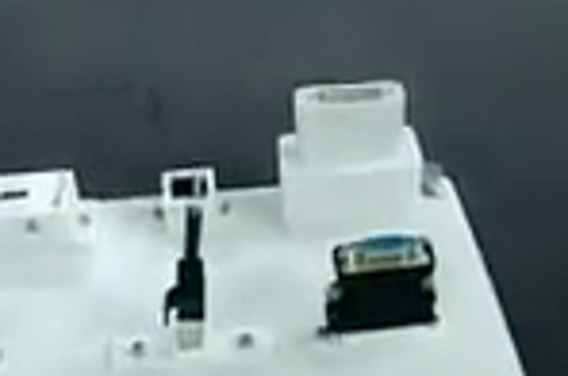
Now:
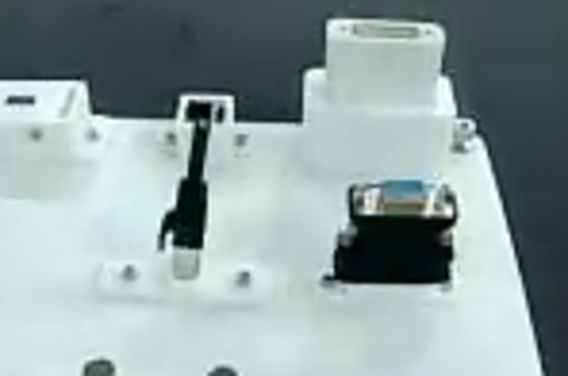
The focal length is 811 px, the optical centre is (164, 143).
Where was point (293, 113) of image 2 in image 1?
[270, 177]
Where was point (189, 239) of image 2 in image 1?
[192, 312]
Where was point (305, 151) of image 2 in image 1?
[285, 212]
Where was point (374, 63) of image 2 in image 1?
[342, 125]
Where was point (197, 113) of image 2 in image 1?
[182, 190]
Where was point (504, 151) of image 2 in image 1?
[472, 188]
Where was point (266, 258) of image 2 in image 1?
[264, 319]
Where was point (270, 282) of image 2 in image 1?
[270, 340]
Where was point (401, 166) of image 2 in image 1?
[377, 221]
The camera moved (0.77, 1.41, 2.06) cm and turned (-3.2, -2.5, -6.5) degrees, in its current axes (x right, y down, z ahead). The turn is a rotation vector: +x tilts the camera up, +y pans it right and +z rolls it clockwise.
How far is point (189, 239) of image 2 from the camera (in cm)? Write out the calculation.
Match in image 1: (192, 312)
Lens distortion: small
Without the rotation = (192, 312) rotated by (3.2, 2.5, 6.5) degrees = (210, 270)
Disparity in y = 270 - 239 = 31 px
Pixels from centre = 270 - 143 = 127 px
Depth = (focal length * move down - pixels from centre * move ahead) / disparity = (811 * 1.41 - 127 * 2.06) / 31 = (1143.51 - 261.62) / 31 = 881.89 / 31 = 28.4 cm
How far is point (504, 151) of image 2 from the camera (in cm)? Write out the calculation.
Match in image 1: (472, 188)
Lens distortion: too large to triangulate
Estimated depth ≈ 33.1 cm
